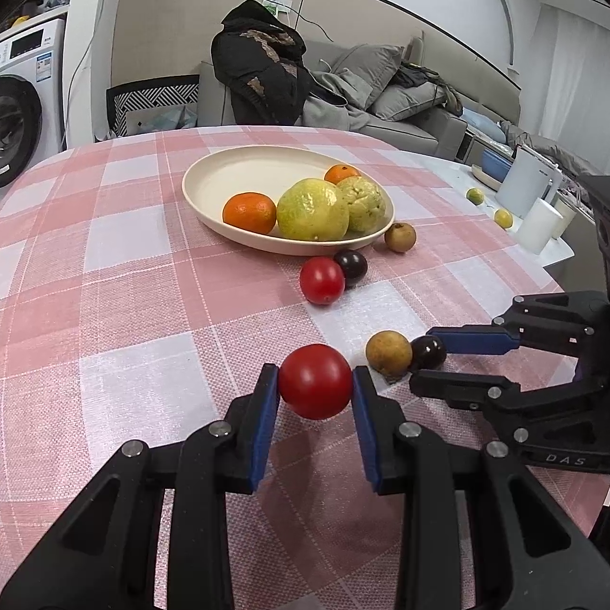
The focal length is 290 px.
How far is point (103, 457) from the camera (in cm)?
9.5
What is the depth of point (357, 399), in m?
0.103
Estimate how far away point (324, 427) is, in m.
0.136
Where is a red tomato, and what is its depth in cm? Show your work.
Location: (316, 376)
Edges: (289, 354), (343, 408)
Apparent size = √((343 - 289)² + (408 - 354)²) = 76 px
True size ≈ 3.1 cm
Depth = focal length × true size / apparent size = 290 × 3.1 / 76 = 11.8 cm
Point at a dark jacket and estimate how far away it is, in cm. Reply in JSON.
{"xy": [257, 53], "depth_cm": 70.6}
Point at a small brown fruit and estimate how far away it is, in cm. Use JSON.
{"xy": [400, 238], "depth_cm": 24.0}
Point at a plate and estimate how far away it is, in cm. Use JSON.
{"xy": [265, 169], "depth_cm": 30.7}
